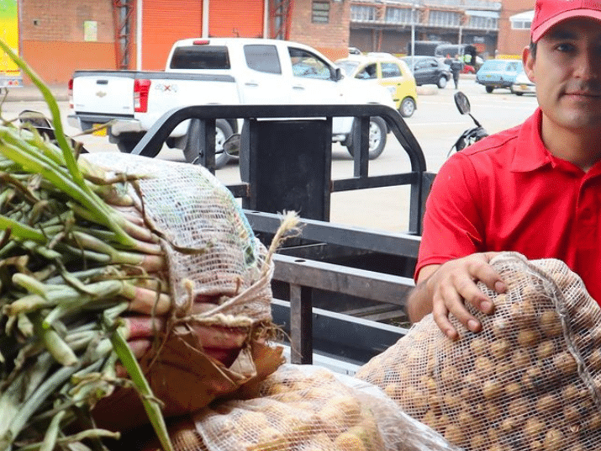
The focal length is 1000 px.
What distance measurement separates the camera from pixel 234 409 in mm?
1597

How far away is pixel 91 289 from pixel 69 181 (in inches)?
6.1

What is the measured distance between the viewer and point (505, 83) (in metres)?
45.1

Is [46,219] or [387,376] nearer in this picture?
[46,219]

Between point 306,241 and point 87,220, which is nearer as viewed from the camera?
point 87,220

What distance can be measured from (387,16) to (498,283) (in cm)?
6680

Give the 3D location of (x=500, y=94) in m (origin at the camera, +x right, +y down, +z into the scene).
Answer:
(9.12, -5.97, 46.57)

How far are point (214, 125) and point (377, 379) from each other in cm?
296

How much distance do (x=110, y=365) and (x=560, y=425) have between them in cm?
89

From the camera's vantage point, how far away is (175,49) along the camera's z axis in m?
18.2

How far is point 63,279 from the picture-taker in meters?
1.28

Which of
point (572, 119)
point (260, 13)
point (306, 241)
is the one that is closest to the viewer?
point (572, 119)

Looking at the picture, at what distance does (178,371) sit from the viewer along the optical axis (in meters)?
1.46

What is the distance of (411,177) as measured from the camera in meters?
5.89

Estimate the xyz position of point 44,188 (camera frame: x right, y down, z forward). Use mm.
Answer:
(-347, -51, 1345)

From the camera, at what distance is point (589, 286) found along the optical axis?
247 cm

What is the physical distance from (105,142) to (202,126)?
14.2 m

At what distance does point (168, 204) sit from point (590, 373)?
79 cm

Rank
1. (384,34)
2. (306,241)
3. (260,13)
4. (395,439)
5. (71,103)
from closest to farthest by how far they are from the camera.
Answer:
(395,439), (306,241), (71,103), (260,13), (384,34)

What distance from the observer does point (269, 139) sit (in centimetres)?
498

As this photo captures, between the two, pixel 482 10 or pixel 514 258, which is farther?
pixel 482 10

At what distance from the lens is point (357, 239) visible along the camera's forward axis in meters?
3.28

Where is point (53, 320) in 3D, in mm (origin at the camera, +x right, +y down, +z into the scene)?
(-301, 115, 1204)
